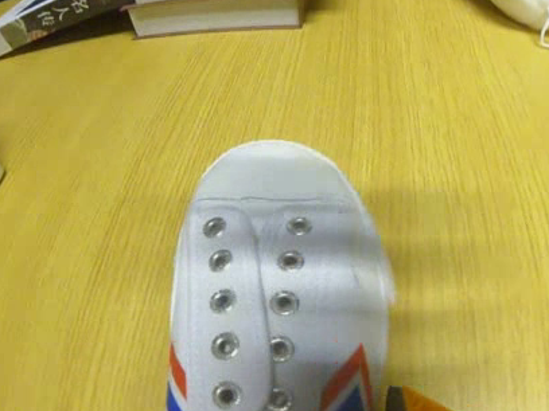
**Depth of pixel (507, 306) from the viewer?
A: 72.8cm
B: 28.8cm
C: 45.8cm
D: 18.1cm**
D

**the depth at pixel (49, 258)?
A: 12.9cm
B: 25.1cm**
B

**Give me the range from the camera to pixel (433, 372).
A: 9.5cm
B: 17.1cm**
B

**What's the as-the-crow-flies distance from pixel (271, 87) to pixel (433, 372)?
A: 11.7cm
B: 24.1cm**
B

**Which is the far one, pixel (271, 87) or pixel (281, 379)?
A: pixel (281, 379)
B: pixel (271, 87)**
B

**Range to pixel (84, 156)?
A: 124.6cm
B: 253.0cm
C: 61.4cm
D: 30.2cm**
D

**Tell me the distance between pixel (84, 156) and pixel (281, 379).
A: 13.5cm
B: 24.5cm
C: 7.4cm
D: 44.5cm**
B

